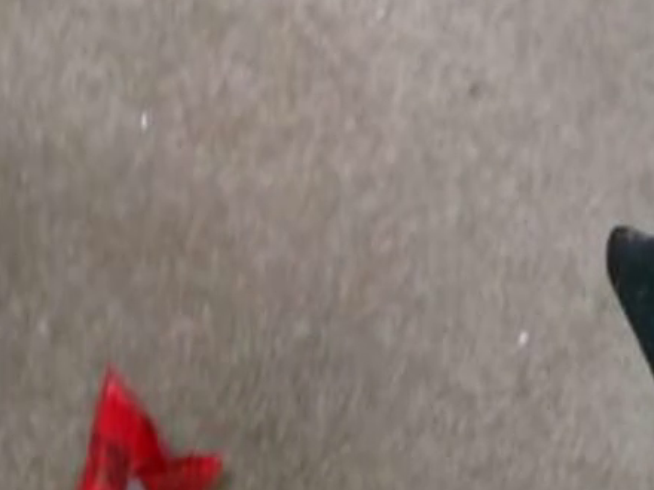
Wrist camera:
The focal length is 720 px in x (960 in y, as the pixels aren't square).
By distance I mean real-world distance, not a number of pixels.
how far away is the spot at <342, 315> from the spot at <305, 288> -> 0.6 inches
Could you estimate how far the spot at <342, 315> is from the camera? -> 10.0 inches
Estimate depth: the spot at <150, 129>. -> 10.4 inches
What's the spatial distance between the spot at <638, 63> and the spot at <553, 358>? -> 5.7 inches
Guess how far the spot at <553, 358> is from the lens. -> 10.6 inches
